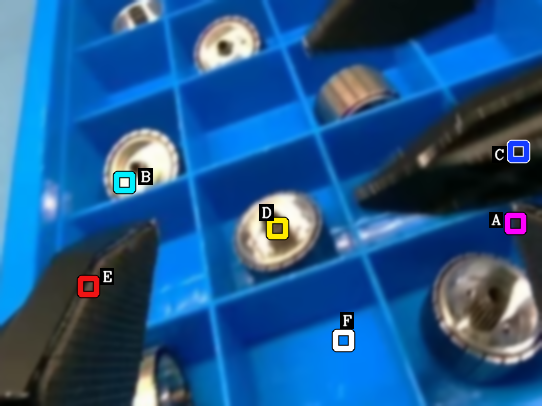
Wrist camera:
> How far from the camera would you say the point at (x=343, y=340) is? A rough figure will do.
8 in
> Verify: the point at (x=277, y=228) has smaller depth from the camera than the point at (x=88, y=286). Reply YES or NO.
NO
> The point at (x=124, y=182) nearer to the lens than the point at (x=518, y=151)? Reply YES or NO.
NO
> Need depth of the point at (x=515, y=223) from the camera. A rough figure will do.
4 in
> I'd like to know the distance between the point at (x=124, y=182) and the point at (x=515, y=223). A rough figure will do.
7 in
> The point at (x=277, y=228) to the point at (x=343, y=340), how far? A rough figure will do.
2 in
